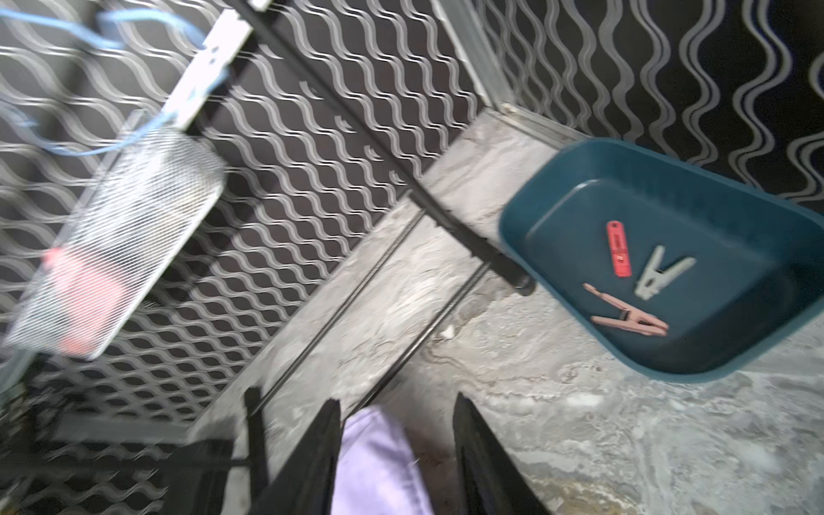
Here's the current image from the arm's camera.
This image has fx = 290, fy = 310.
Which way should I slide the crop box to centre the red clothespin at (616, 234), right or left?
right
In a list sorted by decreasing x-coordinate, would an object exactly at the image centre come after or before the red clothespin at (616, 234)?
after
